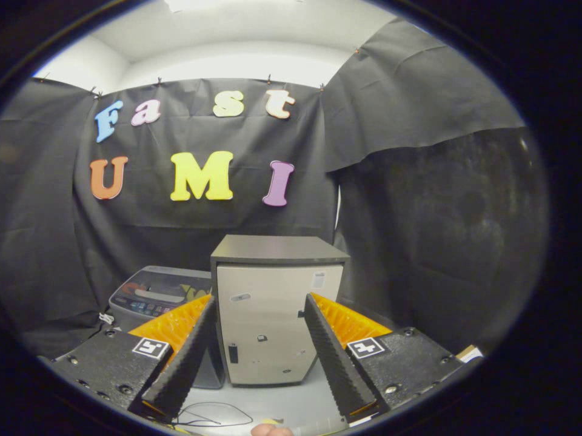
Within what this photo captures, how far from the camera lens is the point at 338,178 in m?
1.035

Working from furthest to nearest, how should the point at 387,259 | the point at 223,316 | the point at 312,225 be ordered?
the point at 312,225 > the point at 387,259 > the point at 223,316

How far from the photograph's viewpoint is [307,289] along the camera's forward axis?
537 millimetres

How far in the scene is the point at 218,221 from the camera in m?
0.881

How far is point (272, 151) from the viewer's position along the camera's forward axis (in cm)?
92.1

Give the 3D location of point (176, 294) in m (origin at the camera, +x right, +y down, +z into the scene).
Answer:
(-0.424, 0.340, 0.596)

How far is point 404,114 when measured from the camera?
1.577 ft

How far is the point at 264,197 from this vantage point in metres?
0.927

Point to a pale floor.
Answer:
[264,399]

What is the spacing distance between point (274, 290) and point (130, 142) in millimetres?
1054

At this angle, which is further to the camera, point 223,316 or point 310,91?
point 310,91

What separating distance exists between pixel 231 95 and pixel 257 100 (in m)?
0.144

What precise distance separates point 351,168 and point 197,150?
2.490 feet

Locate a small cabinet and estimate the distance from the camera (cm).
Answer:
[277, 315], 52.5 cm

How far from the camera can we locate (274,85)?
878mm

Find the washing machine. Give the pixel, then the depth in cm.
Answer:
(157, 297), 54.1 cm

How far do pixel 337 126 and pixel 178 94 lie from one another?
2.911 ft

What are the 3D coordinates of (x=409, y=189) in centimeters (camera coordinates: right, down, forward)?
(43.0, -11.7, 59.9)

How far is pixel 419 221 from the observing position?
0.565 metres

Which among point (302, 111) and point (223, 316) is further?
point (302, 111)
